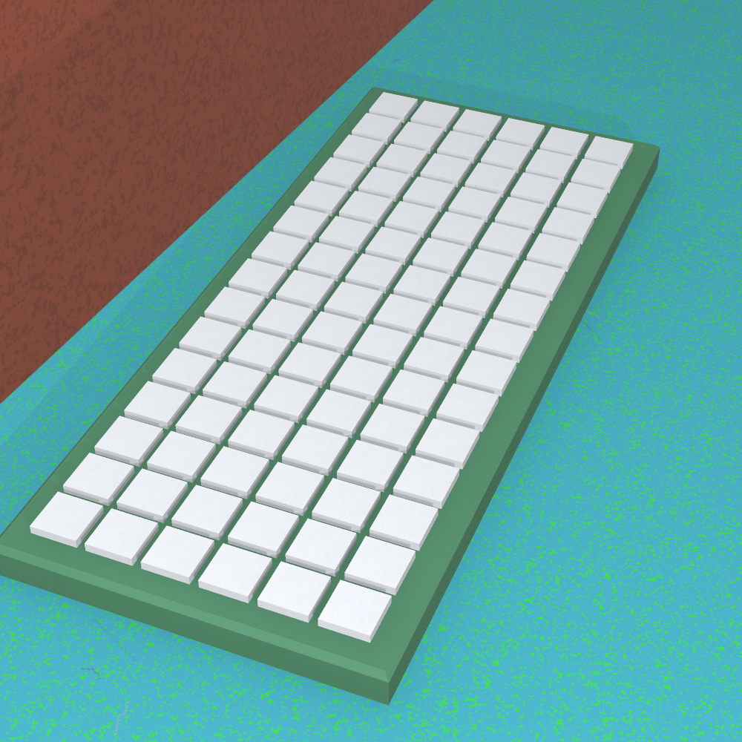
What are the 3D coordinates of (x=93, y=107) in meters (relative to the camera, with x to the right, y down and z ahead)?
(-0.185, -0.177, 1.011)

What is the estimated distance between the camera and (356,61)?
53.46 inches

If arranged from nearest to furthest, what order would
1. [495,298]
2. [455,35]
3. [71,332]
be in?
[495,298] → [455,35] → [71,332]

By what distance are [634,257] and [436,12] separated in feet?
0.716

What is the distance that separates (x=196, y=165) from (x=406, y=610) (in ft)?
2.532

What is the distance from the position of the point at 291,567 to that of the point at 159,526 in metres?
0.045

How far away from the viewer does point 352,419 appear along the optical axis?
49.1 centimetres

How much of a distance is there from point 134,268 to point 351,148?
1.735 feet

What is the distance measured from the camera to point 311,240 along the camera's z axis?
57.2 cm

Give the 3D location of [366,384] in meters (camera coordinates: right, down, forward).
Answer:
(-0.001, 0.005, 0.505)

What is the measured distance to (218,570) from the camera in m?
0.441

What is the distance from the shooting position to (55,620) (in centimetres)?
44.8

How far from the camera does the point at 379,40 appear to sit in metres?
1.389

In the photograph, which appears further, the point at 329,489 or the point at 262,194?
the point at 262,194

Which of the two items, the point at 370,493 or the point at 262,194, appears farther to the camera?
the point at 262,194

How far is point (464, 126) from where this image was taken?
63.2 centimetres

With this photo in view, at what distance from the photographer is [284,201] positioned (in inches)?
23.40

